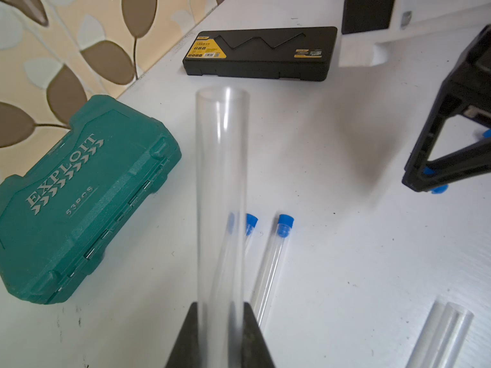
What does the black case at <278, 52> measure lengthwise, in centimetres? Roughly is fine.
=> Roughly 24 centimetres at its longest.
